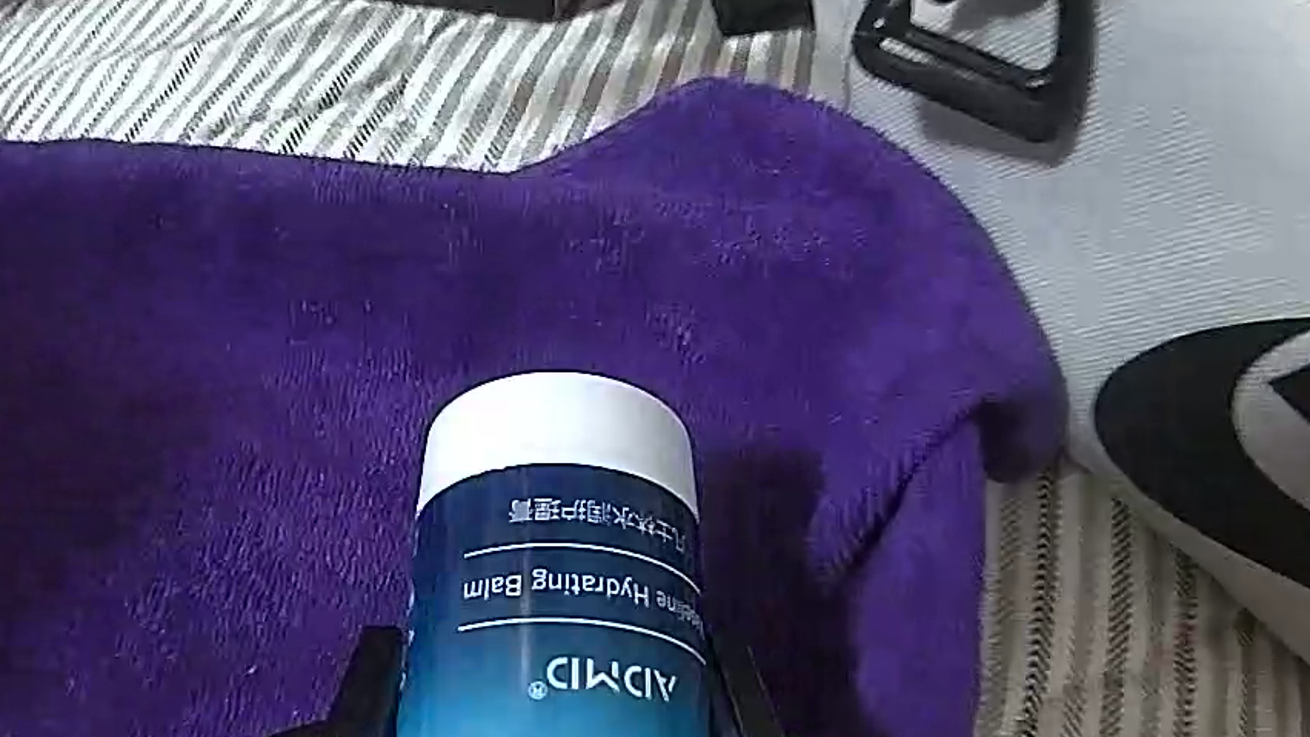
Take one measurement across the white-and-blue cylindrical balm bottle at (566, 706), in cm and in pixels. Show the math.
Physical span: about 3.3 cm
Edge pixels: (400, 706), (711, 706)
Apparent span = 711 - 400 = 311 px
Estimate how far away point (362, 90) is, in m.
0.23
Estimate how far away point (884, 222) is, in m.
0.13
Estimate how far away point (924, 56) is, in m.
0.12
